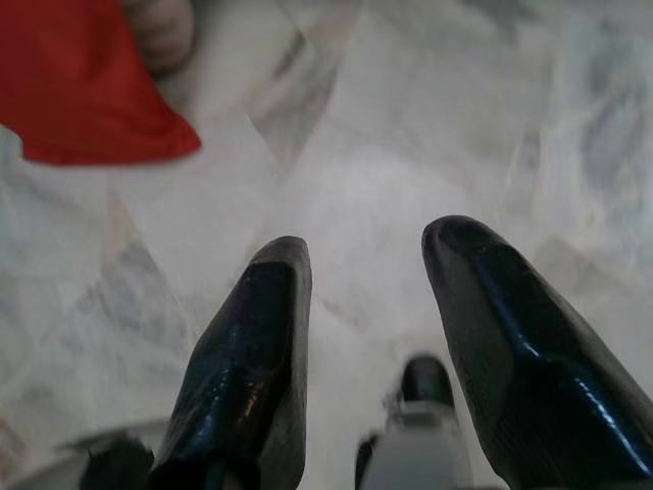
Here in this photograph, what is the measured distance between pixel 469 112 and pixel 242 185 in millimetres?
397

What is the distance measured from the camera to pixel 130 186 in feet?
2.586

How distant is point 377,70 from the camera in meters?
0.685

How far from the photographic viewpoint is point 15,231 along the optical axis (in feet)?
2.753

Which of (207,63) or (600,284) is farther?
(207,63)

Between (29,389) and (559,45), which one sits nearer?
(559,45)

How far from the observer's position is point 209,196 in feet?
2.427

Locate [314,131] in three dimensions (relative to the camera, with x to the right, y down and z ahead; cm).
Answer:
(-1.3, -18.2, 70.1)

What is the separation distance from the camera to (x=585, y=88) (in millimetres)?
613

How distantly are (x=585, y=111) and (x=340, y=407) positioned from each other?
1.912 ft

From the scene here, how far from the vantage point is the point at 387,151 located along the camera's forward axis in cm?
66.5

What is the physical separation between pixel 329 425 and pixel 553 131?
22.24 inches

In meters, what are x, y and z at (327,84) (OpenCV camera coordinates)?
(0.008, -0.266, 0.708)

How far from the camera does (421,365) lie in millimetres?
603

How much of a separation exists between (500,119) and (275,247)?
64.9cm

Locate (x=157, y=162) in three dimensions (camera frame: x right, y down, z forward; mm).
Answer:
(-315, -143, 782)

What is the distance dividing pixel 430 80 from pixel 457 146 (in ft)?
0.394

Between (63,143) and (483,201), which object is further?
(63,143)

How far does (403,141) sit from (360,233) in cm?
16.4

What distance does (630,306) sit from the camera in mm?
563

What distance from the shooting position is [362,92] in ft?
2.254
